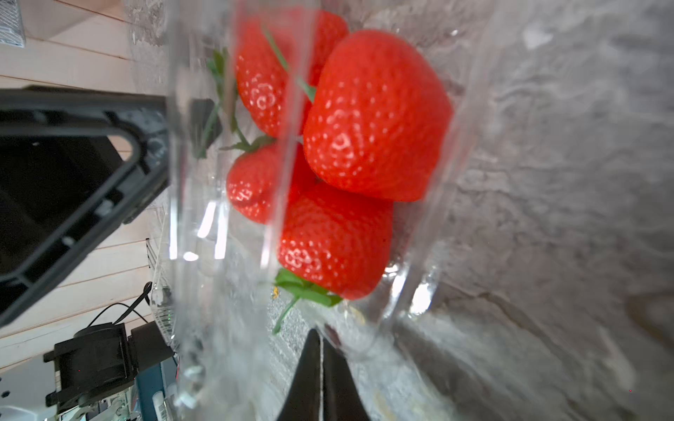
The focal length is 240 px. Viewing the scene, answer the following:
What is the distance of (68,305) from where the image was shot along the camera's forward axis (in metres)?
0.54

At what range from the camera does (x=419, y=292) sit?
0.09 meters

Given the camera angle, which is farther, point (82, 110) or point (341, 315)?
point (341, 315)

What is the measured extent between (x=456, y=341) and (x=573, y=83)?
0.07m

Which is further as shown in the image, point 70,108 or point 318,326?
point 318,326

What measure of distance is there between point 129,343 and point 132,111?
41.2 cm

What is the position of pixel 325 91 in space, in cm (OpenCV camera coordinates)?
(0.1, -2.8, 6.2)

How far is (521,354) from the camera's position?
0.216 feet

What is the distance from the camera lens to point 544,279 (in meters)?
0.06

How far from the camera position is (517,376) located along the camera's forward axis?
67mm

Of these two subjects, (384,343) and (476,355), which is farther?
(384,343)

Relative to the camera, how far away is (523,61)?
0.06m

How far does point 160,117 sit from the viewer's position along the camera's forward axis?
0.07 m

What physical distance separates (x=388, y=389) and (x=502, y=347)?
0.177 feet

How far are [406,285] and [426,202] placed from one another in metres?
0.03

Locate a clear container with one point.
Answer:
[196,203]

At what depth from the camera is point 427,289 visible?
0.08 m

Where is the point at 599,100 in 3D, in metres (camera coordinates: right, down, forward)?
(0.059, -0.021, 0.050)
